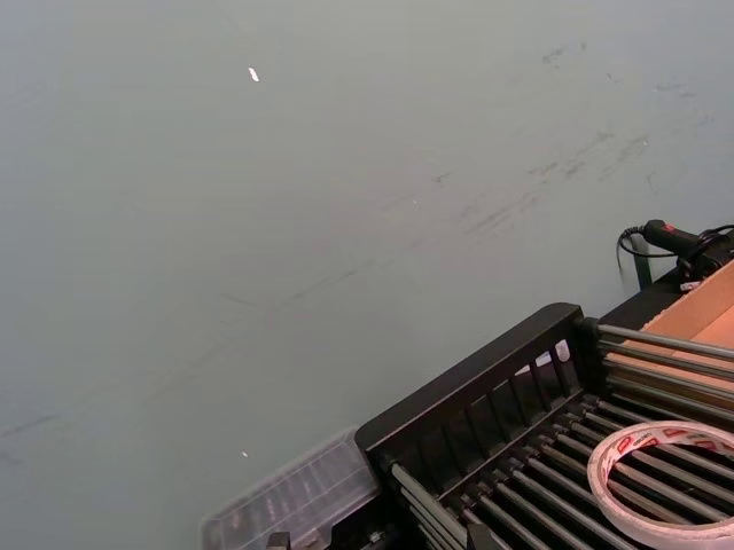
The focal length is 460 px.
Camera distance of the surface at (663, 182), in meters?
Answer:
~0.606 m
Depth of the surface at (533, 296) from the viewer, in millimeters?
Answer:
~558 mm
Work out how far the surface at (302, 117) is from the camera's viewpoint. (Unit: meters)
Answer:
~0.412 m
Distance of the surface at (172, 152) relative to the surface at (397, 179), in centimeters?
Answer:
~20.9 cm
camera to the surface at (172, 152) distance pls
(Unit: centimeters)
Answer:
~38.3 cm
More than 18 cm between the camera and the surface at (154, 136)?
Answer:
Yes
